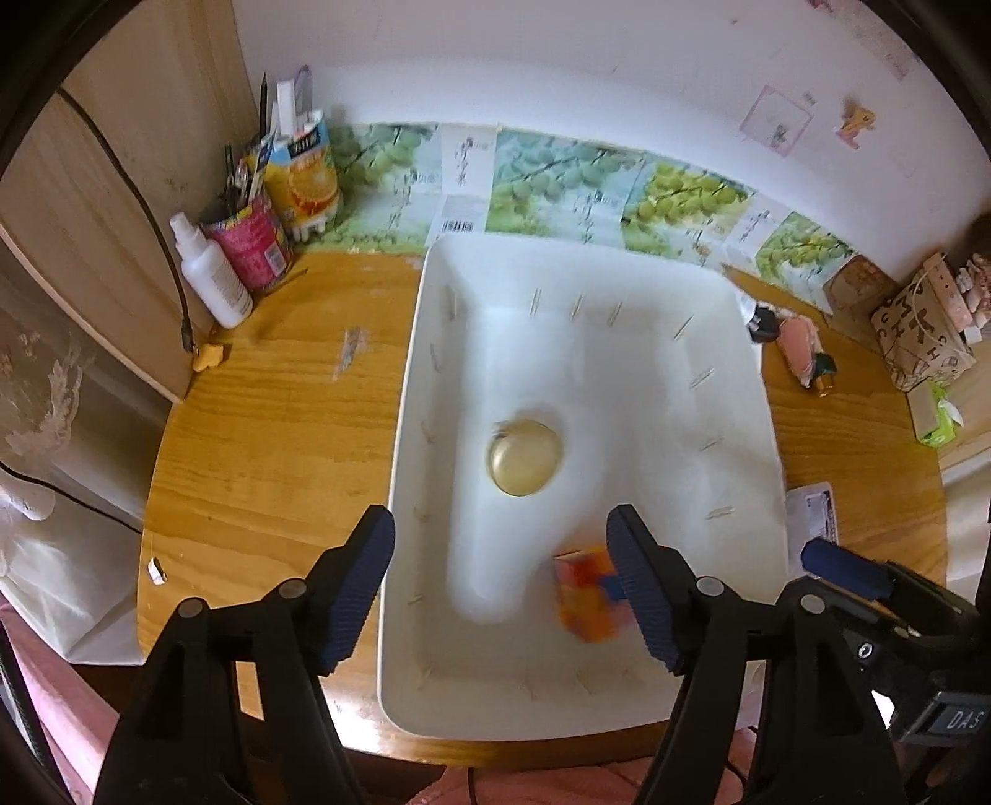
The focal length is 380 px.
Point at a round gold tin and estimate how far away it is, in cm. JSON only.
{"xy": [525, 457], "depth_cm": 26.1}
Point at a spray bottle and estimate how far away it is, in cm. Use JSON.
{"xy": [214, 279], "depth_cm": 25.1}
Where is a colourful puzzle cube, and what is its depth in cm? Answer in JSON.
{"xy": [586, 598], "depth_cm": 19.1}
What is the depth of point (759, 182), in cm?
29.8
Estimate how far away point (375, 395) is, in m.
0.290
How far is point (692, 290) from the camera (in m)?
0.277
